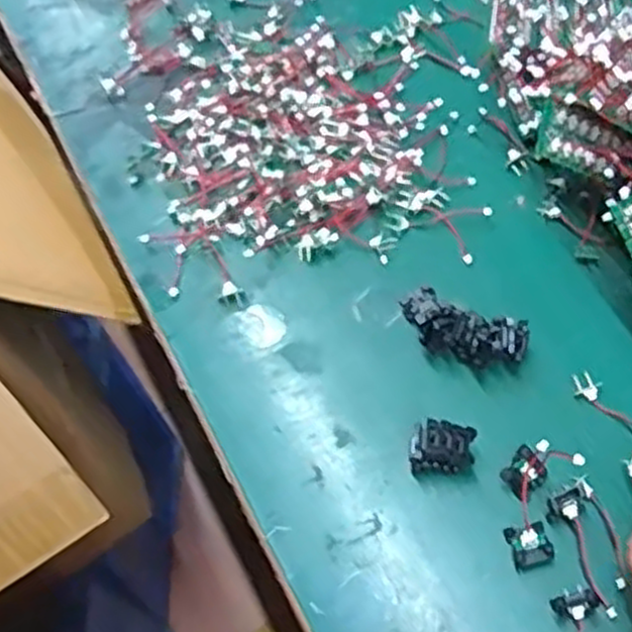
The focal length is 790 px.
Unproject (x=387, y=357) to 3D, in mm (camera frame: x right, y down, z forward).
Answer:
(43, 26, 459)

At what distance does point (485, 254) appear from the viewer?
48.2 cm

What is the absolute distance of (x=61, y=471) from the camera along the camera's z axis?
1.771 feet

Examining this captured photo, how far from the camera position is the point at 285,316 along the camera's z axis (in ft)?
1.57

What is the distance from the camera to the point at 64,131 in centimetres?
58.9

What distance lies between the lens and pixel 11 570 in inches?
21.00

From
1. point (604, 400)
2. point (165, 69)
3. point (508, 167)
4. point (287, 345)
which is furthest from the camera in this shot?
point (165, 69)

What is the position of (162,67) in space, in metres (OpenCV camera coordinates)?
(-0.098, -0.163, 0.600)

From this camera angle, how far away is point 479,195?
50.6cm

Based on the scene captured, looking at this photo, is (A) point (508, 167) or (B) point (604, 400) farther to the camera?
(A) point (508, 167)

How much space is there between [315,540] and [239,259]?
0.593 ft

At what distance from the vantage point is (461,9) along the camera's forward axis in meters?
0.60

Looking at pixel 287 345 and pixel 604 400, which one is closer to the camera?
pixel 604 400

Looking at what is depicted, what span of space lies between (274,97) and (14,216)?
349 mm

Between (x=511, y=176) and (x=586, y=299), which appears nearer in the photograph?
(x=586, y=299)

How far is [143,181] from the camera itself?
55.2 centimetres

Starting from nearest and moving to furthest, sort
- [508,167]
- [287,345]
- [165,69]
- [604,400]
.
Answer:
1. [604,400]
2. [287,345]
3. [508,167]
4. [165,69]

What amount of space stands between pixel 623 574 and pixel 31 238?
626mm

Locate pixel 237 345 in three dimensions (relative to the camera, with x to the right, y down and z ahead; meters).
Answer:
(-0.042, 0.020, 0.473)

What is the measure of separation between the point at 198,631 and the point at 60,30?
78.7 cm

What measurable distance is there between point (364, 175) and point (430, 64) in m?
0.11

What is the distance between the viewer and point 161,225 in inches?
20.72

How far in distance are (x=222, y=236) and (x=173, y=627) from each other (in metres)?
0.77
